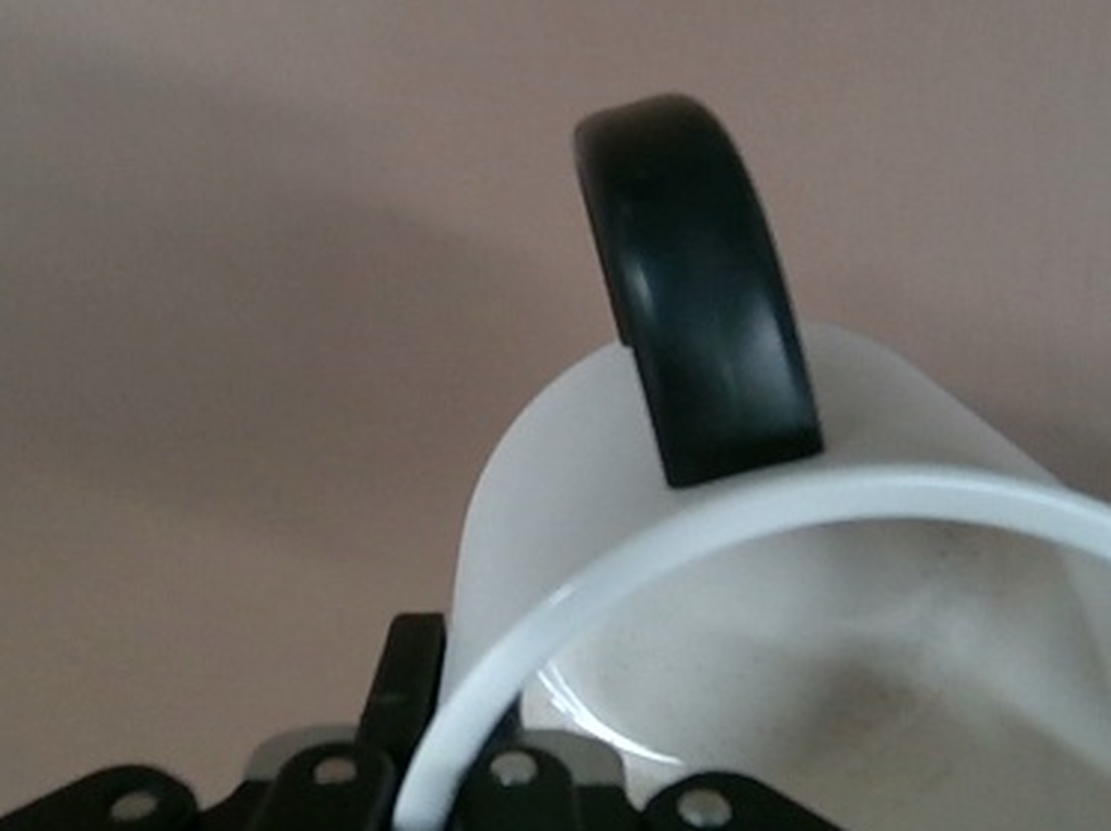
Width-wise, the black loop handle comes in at 16 mm.
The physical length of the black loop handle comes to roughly 39 mm.
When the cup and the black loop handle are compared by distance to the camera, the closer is the black loop handle.
